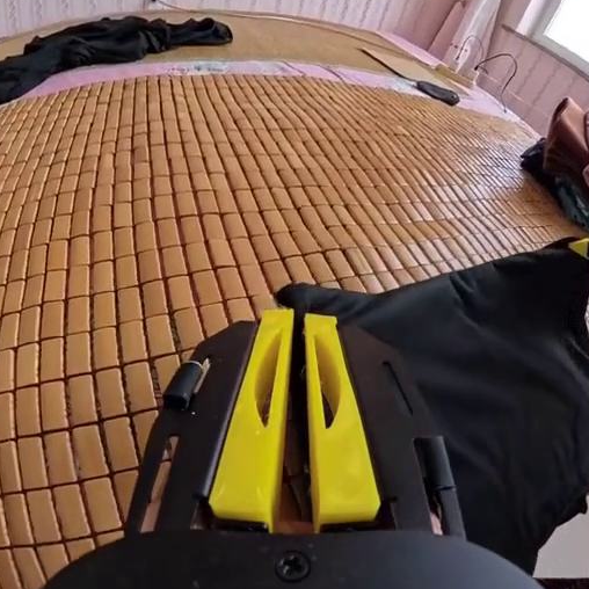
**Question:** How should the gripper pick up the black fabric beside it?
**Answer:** Pinch it gently by an edge or corner and lift slowly so it doesn't snag or bunch up.

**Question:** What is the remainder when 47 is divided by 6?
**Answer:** It's 5

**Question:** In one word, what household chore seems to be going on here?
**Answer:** Folding

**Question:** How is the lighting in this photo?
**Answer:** It's bright, with daylight coming from a window at the upper right.

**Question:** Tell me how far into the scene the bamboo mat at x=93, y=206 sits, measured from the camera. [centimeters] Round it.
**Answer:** 35 cm

